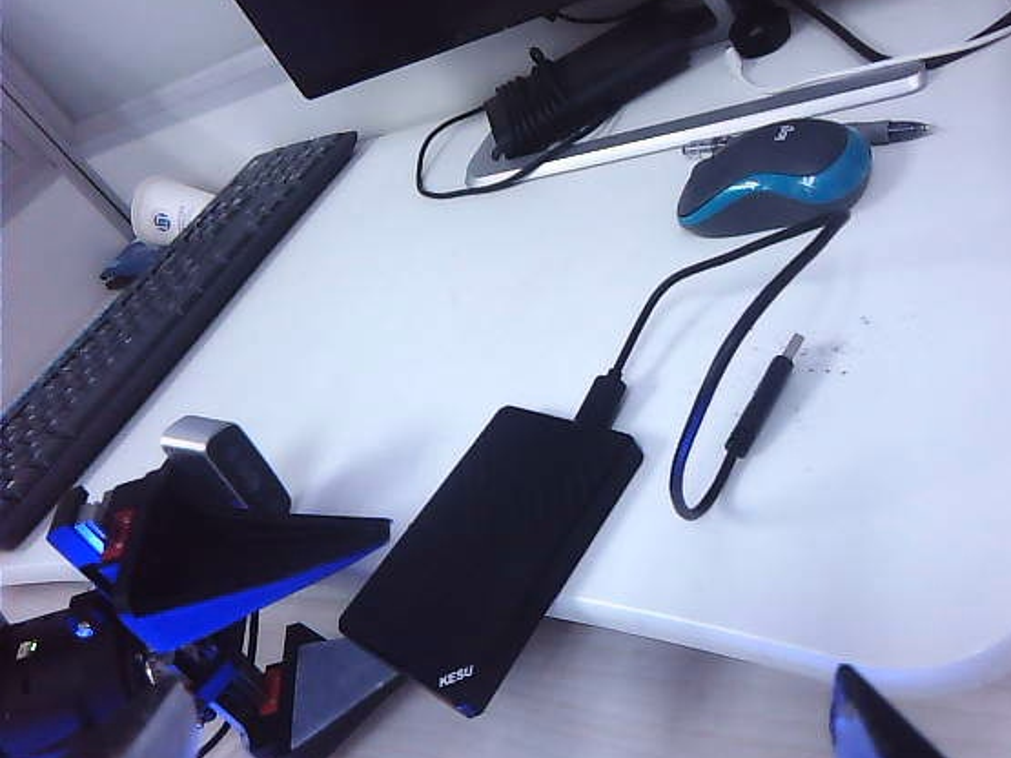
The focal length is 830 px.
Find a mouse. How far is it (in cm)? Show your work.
Pixel: (775, 177)
Edge pixels: (680, 198), (872, 154)
Size in the image = √((872 - 680)² + (198 - 154)²) = 197 px
Real size ≈ 9.3 cm
Distance = focal length · real size / size in the image = 830 · 9.3 / 197 = 39.2 cm
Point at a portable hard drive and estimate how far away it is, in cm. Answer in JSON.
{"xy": [494, 560], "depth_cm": 31.7}
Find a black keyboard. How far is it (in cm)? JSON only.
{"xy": [155, 325], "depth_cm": 61.2}
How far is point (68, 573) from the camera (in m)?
0.474
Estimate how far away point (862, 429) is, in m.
0.301
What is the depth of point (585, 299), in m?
0.434
